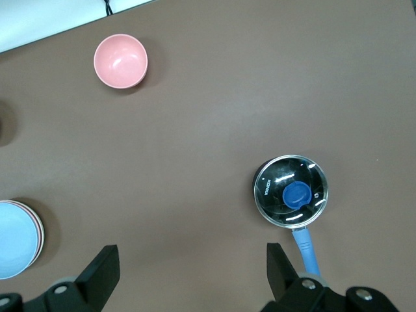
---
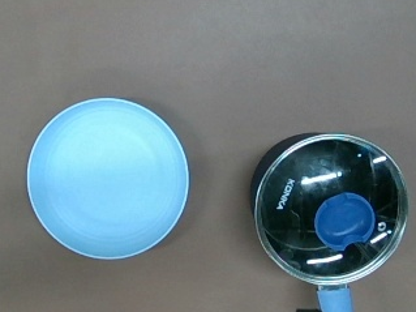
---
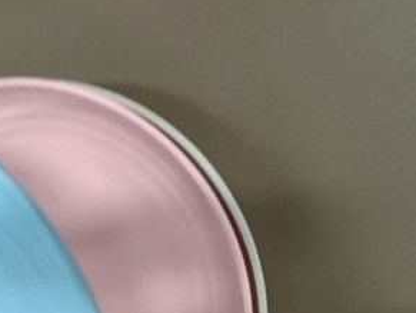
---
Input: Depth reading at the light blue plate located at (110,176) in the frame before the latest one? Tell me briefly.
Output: Maybe 24.9 in.
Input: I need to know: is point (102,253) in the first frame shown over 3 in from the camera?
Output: Yes
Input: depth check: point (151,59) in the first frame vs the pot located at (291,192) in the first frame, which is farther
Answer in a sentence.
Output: My answer is point (151,59) in the first frame.
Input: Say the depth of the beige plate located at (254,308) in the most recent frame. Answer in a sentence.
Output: It's 8.6 in away.
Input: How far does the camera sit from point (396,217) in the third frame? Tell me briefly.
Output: Approximately 8.7 in.
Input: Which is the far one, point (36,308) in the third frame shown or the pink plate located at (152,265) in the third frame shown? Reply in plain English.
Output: Farther: the pink plate located at (152,265) in the third frame shown
